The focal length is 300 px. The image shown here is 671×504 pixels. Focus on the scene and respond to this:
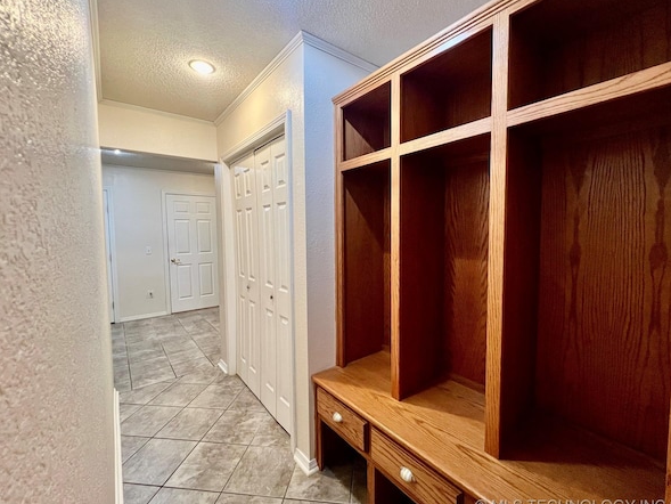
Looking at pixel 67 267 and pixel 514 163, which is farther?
pixel 514 163

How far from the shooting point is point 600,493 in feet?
2.73

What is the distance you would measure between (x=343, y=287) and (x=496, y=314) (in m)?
0.86

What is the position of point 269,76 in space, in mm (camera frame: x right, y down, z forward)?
(-424, -1136, 1916)

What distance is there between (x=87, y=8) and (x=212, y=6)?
1.72 ft

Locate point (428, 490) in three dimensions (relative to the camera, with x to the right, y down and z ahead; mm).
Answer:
(326, 825, 1021)

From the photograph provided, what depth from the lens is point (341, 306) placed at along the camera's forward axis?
1688 mm

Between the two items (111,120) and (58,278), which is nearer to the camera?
(58,278)

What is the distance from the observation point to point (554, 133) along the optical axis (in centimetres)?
101

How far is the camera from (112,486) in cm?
117

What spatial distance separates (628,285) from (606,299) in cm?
8

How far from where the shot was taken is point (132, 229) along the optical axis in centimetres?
444

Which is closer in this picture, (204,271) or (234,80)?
(234,80)

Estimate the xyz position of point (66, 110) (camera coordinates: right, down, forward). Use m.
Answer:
(-0.46, -0.24, 0.51)

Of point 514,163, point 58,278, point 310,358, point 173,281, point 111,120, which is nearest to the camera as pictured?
point 58,278

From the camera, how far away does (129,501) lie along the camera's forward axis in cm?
153

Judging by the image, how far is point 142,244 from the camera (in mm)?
4529

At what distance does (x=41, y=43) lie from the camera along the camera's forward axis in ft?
1.14

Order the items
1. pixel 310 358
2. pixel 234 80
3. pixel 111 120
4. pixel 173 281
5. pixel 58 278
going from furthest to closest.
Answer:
pixel 173 281 > pixel 111 120 > pixel 234 80 > pixel 310 358 > pixel 58 278

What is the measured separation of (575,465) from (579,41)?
1.41 m

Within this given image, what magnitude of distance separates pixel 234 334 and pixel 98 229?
67.9 inches

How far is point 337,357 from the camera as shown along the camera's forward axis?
1.73m

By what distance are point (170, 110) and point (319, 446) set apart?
9.18 ft
